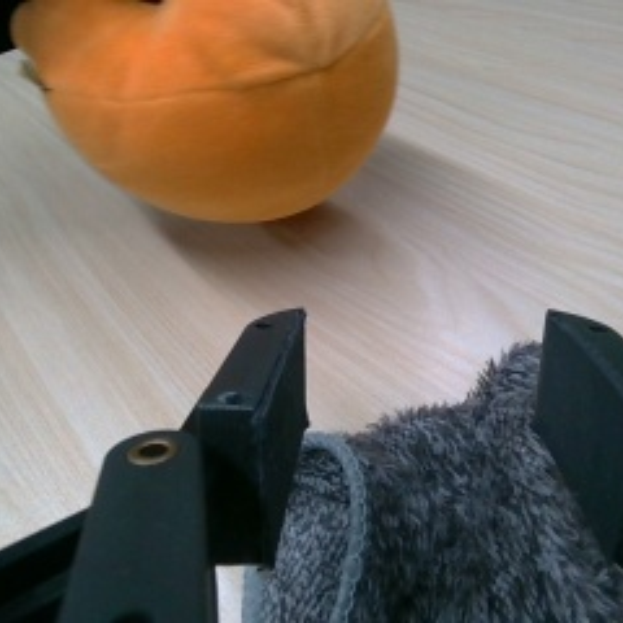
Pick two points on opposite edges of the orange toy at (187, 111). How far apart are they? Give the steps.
Physical size ~ 12.6 cm
Edge pixels: (50, 111), (390, 111)
Apparent size = 390 - 50 = 340 px
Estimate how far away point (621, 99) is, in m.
0.318
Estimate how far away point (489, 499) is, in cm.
13.0
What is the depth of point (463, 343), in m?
0.207
